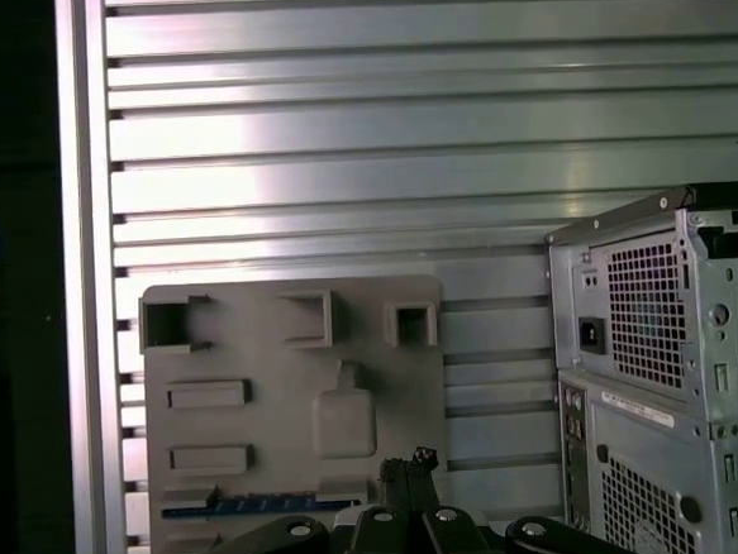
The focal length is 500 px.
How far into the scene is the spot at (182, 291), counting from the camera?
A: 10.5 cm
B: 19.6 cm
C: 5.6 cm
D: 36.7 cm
D
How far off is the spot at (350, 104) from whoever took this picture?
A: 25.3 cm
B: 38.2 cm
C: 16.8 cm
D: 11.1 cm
B
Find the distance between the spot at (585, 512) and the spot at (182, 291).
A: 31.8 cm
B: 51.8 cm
A
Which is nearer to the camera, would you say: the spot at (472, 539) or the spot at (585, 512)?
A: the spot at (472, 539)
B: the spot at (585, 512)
A
